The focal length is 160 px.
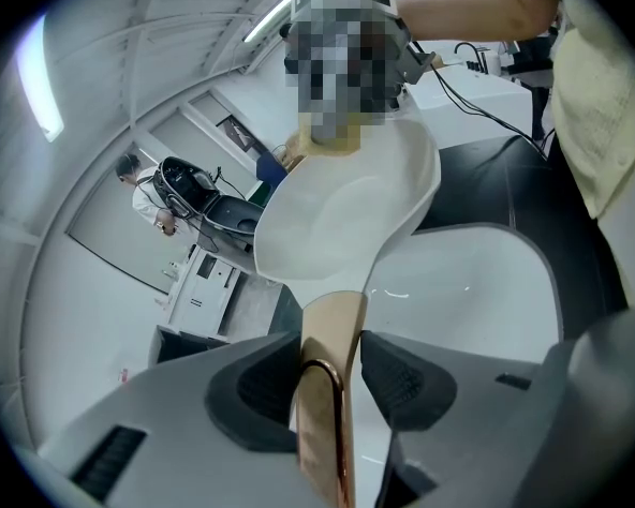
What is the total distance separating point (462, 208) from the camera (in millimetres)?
163

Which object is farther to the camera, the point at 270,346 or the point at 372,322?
the point at 372,322

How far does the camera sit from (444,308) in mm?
144

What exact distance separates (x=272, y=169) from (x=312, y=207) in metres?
1.944

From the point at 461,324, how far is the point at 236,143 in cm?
422.7

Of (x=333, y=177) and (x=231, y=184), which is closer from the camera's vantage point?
(x=333, y=177)

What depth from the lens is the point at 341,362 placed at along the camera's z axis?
0.279 feet

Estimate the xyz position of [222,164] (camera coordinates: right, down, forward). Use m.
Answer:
(-1.716, -1.597, 2.490)

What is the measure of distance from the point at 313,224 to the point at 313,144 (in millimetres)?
203

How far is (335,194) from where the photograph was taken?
33.8 centimetres

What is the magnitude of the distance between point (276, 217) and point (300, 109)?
0.212m

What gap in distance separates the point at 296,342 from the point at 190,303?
7.366 feet

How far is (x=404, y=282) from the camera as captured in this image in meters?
0.185

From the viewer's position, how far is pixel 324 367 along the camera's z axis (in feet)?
0.285

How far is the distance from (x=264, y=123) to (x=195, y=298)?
11.535ft

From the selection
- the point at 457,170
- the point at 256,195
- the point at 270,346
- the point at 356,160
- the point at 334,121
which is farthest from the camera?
the point at 256,195

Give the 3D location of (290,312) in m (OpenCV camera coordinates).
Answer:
(-0.051, 0.107, 0.286)

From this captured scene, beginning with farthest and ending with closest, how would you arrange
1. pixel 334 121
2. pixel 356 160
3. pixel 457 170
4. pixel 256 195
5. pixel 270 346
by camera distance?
pixel 256 195
pixel 356 160
pixel 457 170
pixel 334 121
pixel 270 346

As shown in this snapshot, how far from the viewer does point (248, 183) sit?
9.352ft

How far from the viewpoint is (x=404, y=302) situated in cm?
17.6

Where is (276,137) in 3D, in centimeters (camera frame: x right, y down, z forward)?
(-93.1, -254.1, 307.1)

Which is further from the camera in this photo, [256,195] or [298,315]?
[256,195]

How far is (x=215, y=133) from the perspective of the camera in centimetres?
228.2
